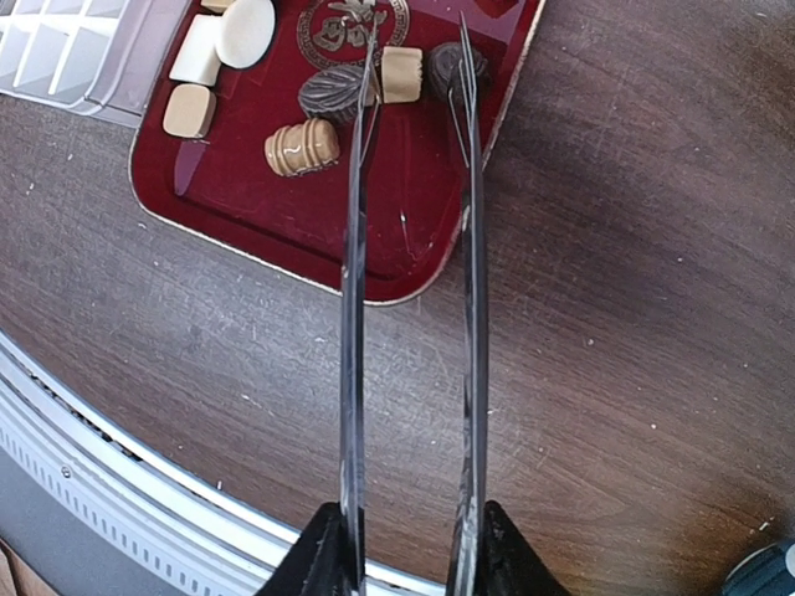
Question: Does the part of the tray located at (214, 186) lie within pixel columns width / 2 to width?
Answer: no

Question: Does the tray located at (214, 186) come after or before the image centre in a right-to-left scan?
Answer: after

